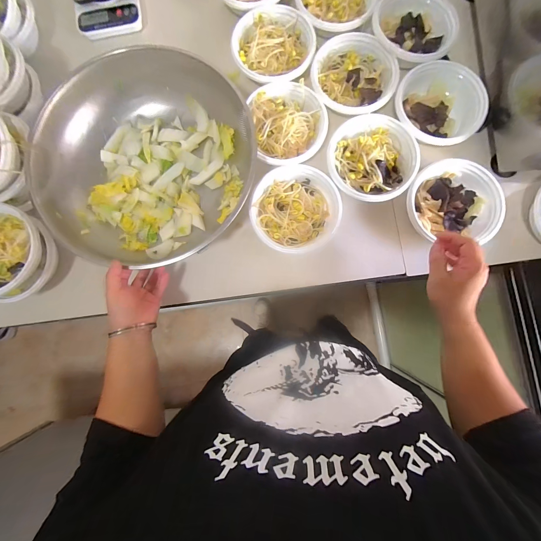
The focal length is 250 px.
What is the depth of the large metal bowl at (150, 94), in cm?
43.9
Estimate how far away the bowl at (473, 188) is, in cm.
43.6
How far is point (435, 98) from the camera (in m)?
0.435
